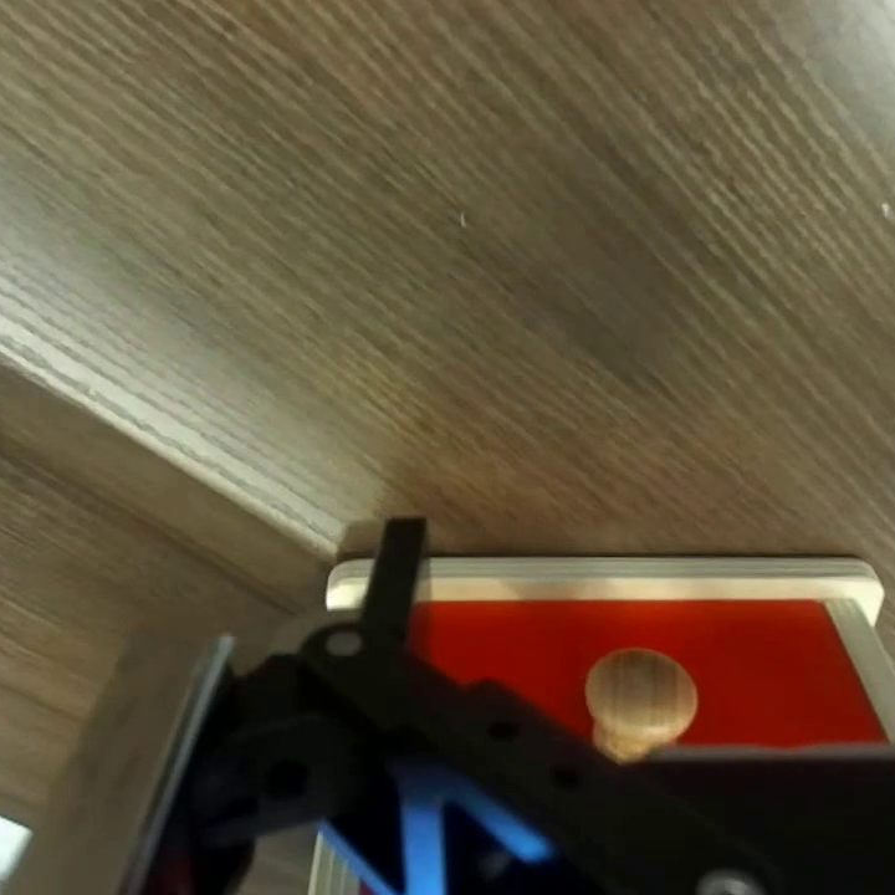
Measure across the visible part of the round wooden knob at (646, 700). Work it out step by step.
True size ~ 2.4 cm
Edge pixels: (591, 711), (696, 692)
Apparent size = sqrt((696 - 591)**2 + (711 - 692)**2) = 107 px
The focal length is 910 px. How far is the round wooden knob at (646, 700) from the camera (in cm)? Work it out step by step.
Distance from the camera = focal length * true size / apparent size = 910 * 2.4 / 107 = 20.4 cm
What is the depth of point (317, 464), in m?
0.232
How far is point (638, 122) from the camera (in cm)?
18.6
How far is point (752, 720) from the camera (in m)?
0.208
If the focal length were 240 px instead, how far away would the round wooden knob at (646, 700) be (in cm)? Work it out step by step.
Distance from the camera = focal length * true size / apparent size = 240 * 2.4 / 107 = 5.4 cm
